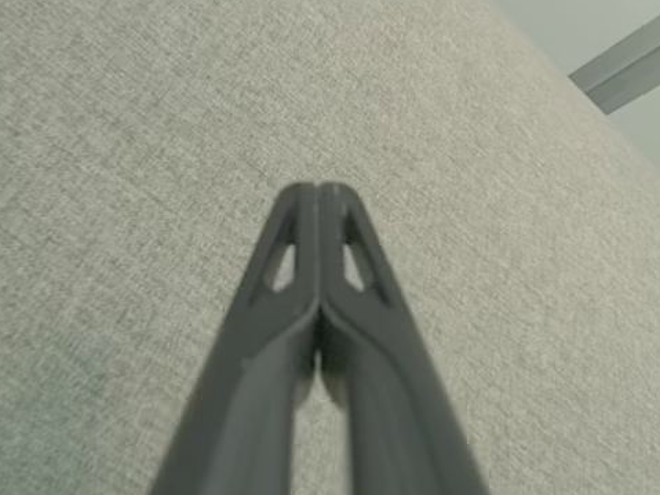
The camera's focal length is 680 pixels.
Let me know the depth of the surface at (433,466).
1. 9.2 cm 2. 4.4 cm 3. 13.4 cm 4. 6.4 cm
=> 4. 6.4 cm
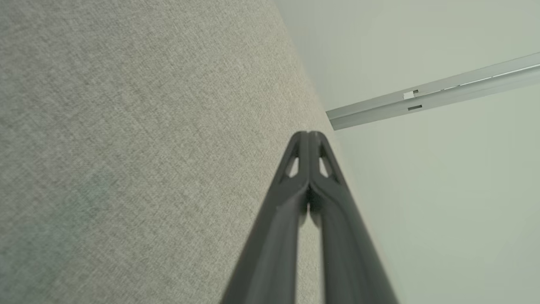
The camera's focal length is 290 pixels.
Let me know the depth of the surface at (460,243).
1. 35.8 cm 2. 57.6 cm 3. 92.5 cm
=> 3. 92.5 cm
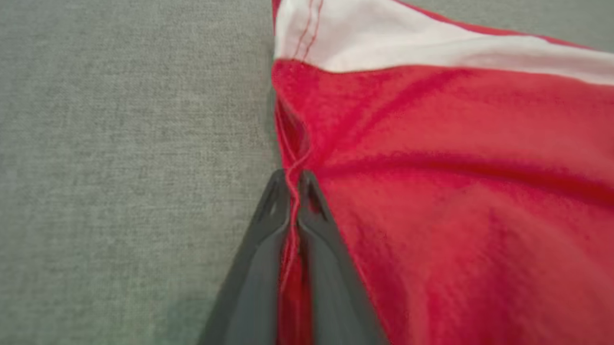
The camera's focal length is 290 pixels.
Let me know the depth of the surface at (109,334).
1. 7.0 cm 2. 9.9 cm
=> 1. 7.0 cm
